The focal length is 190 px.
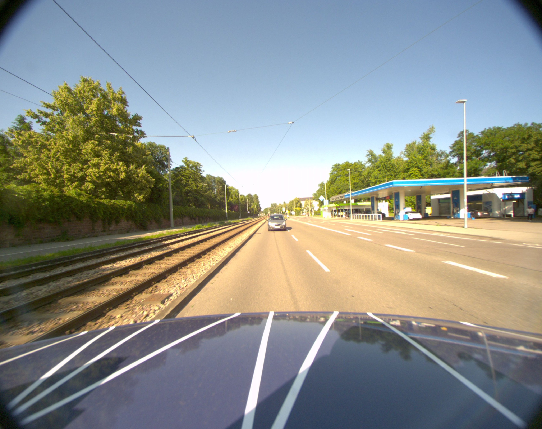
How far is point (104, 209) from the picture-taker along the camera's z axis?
1529cm

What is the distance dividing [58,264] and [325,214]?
61.7 m

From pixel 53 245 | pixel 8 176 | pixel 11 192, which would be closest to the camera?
pixel 11 192

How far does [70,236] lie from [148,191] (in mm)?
7517

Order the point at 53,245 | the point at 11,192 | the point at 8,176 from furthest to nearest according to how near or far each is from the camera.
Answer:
the point at 8,176 → the point at 53,245 → the point at 11,192

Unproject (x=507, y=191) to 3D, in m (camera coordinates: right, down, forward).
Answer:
(34.56, -3.65, 27.92)

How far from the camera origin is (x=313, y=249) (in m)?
8.71

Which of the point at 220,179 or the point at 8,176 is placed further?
the point at 220,179

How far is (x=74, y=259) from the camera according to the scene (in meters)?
7.95

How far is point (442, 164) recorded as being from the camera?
173 feet

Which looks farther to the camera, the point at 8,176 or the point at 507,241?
the point at 8,176

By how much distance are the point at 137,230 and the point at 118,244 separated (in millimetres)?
9864

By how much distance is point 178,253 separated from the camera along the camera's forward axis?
8988 millimetres

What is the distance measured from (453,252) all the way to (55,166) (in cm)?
2745

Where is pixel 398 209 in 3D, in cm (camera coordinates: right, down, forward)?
(1982, -106, 2989)

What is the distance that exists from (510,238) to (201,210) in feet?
123

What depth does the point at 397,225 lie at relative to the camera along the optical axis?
71.3ft

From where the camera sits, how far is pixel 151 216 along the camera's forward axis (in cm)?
2122

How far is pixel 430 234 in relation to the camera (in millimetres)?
14193

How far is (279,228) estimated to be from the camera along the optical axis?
18467 mm

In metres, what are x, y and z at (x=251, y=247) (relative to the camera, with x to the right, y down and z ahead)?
(-1.08, 1.61, 9.96)

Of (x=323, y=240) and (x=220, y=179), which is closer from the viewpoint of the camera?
(x=323, y=240)

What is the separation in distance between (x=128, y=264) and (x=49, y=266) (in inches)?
108
